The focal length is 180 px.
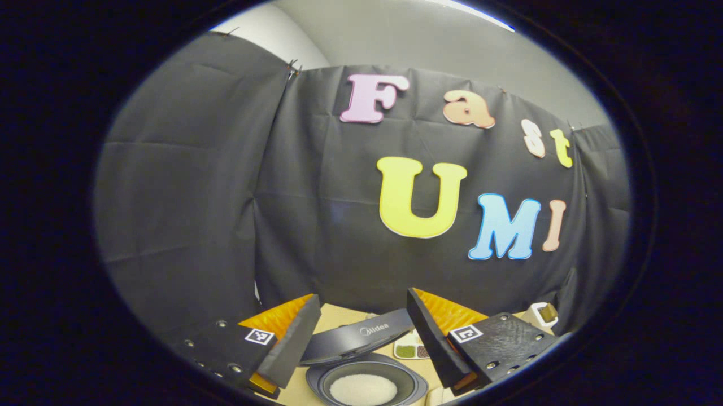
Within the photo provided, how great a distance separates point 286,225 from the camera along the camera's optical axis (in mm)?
734

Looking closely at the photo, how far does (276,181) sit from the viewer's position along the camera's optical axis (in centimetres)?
72.8

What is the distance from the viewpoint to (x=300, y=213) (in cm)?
73.2

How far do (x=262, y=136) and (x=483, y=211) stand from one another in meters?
1.050

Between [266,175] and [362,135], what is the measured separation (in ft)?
1.560

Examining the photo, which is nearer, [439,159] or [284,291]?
[439,159]

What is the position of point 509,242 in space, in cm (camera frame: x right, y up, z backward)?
(66.7, -17.8, -60.1)

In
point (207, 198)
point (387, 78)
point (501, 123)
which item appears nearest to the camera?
point (207, 198)

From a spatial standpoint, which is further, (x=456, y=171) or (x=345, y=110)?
(x=345, y=110)

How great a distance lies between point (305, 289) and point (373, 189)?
0.622 m

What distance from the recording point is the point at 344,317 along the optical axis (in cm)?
66.4

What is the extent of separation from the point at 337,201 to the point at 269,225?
0.339 metres

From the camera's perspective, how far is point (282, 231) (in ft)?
2.427

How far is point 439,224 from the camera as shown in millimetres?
658

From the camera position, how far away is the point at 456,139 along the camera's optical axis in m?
0.635

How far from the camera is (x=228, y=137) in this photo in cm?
52.9

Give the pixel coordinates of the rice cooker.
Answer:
(364,383)

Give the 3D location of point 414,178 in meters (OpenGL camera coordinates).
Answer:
(0.205, 0.132, -0.677)
